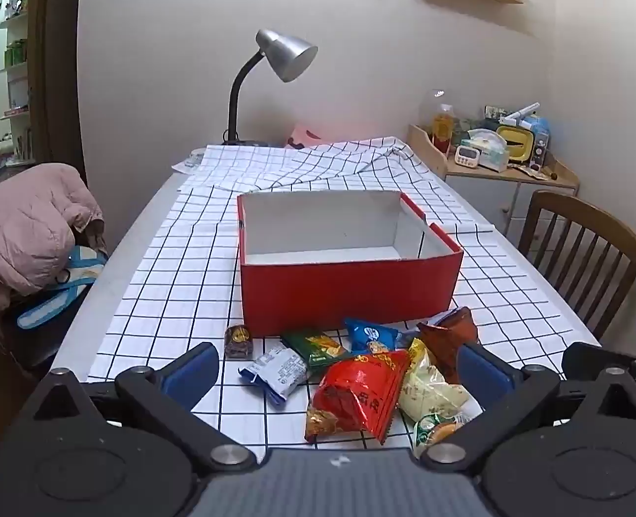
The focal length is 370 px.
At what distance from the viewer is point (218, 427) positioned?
331 millimetres

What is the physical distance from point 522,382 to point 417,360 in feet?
1.004

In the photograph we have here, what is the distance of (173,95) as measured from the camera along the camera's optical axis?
3.739 feet

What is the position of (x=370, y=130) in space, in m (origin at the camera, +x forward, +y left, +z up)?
(1.288, -0.187, 0.467)

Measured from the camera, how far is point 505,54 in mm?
1153

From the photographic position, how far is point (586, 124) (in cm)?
103.4

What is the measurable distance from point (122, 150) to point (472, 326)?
1318mm

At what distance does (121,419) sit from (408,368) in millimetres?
322

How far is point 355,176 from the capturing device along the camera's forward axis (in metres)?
0.999

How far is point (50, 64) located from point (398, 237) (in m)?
2.811

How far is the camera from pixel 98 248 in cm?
114.8

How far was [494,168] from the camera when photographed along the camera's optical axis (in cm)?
109.9

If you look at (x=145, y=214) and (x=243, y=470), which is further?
(x=145, y=214)

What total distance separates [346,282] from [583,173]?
121.1cm

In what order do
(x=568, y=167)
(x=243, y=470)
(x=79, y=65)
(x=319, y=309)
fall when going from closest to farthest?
1. (x=243, y=470)
2. (x=319, y=309)
3. (x=79, y=65)
4. (x=568, y=167)

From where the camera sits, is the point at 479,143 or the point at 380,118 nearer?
the point at 479,143

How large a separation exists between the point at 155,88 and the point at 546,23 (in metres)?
1.557

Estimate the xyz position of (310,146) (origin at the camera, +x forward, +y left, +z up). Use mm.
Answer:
(1220, 27, 382)

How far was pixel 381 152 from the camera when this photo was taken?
1066mm

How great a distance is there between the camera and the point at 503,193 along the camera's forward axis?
1.095m

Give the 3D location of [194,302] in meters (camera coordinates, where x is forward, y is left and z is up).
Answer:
(0.499, 0.175, -0.061)

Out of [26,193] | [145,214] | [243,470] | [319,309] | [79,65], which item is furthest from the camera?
[79,65]
